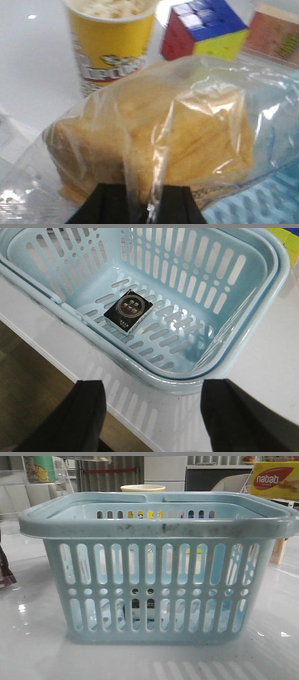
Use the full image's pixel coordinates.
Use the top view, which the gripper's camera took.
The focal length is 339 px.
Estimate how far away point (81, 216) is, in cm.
9.2
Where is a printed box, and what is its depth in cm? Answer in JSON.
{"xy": [289, 39], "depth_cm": 54.3}
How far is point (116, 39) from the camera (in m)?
0.386
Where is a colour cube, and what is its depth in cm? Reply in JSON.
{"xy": [203, 27], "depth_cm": 48.9}
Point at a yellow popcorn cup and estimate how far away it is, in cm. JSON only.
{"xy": [109, 30], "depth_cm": 37.3}
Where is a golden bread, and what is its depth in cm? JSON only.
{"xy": [157, 140], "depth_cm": 12.0}
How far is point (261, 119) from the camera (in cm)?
15.4
